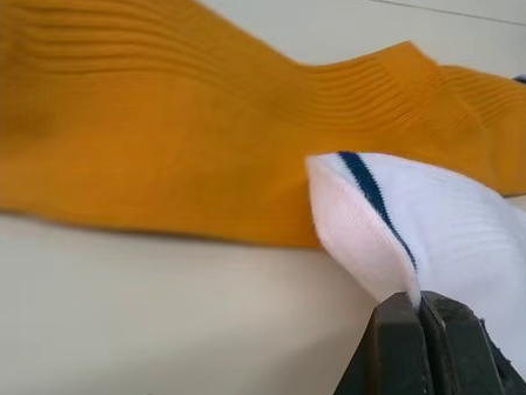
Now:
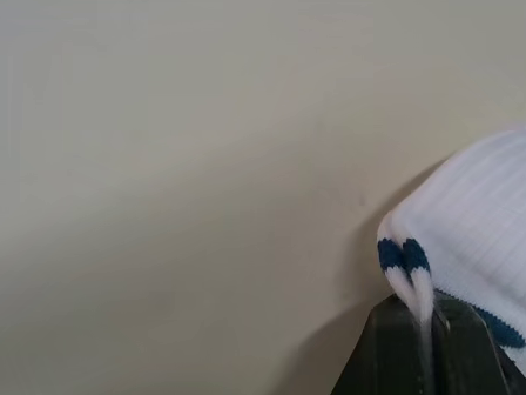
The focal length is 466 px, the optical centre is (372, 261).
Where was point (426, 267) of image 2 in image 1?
moved
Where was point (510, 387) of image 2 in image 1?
on the gripper
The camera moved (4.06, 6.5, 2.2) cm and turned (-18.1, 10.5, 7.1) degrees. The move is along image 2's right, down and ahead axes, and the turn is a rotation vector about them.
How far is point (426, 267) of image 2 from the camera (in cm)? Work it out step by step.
In image 1: it moved, so can't triangulate
Depth by eye ≈ 9.0 cm
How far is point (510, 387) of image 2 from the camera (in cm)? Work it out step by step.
In image 1: it moves with the camera, so can't triangulate
Depth by eye ≈ 6.7 cm
